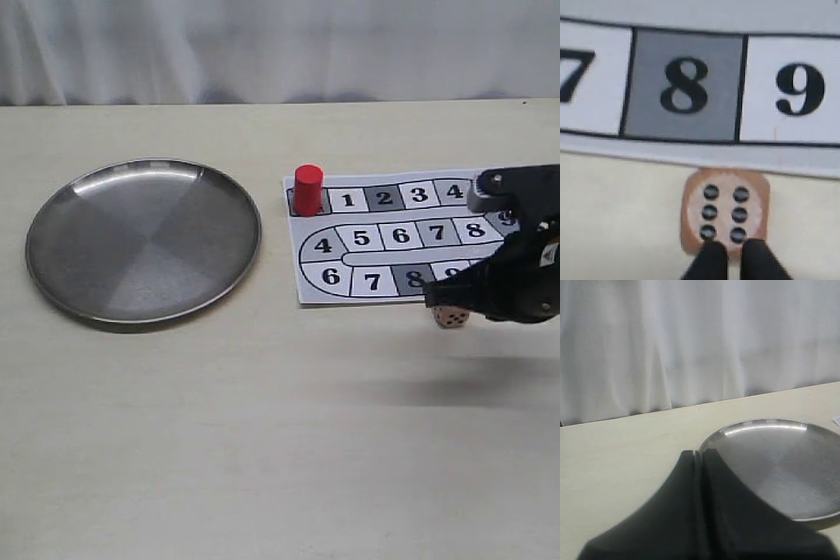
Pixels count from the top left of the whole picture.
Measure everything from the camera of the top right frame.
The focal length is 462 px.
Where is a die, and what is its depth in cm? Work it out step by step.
Location: (726, 210)
Endpoints: (681, 210), (768, 217)
Span in pixels = sqrt((768 - 681)**2 + (217 - 210)**2) = 87 px
Physical span ~ 2.9 cm
Distance = focal length * physical span / span in pixels = 462 * 2.9 / 87 = 15.4 cm
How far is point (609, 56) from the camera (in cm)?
19.3
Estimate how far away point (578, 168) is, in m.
0.186
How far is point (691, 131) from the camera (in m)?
0.185
